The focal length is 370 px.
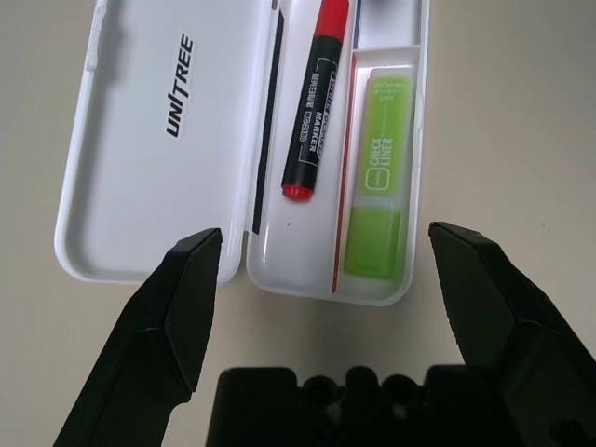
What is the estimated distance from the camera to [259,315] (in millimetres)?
198

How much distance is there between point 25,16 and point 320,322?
1.031 ft

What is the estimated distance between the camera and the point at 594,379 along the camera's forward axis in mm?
62

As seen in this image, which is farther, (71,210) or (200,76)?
(200,76)

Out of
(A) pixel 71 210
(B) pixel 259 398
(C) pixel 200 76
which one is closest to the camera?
(B) pixel 259 398

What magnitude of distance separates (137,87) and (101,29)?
0.03m

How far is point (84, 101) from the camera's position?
15.2cm

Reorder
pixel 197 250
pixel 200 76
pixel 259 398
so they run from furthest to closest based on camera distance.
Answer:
pixel 200 76, pixel 197 250, pixel 259 398

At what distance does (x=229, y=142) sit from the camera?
199mm

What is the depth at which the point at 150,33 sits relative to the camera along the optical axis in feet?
0.56

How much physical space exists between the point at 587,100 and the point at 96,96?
22.9 centimetres

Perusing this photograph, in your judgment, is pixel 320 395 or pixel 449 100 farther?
pixel 449 100

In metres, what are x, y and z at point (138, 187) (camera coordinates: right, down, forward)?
(-0.072, -0.017, 0.167)

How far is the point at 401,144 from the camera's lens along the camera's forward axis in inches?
7.35

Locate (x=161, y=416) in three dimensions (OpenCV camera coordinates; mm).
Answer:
(-31, 44, 83)

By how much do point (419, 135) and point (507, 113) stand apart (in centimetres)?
4.6

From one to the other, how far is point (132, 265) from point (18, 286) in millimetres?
133

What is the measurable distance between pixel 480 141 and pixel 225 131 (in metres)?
0.13

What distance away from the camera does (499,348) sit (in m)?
0.08

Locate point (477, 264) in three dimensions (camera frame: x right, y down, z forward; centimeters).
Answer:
(4.4, 1.0, 9.0)

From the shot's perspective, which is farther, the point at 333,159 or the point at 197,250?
the point at 333,159

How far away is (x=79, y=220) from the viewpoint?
5.90 inches

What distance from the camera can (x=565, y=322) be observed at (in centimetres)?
7.2
